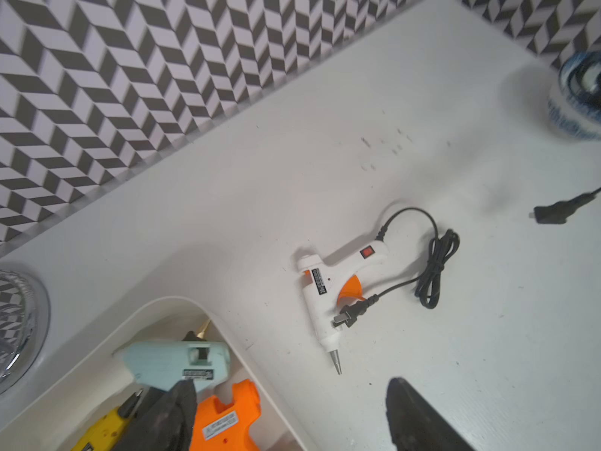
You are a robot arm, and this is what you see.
Input: The white glue gun is how far from the camera? Answer in millimetres. No need to be exact.
Output: Close to 303 mm.
Input: Right or left: which way to slide the gripper toward the white glue gun?
Output: right
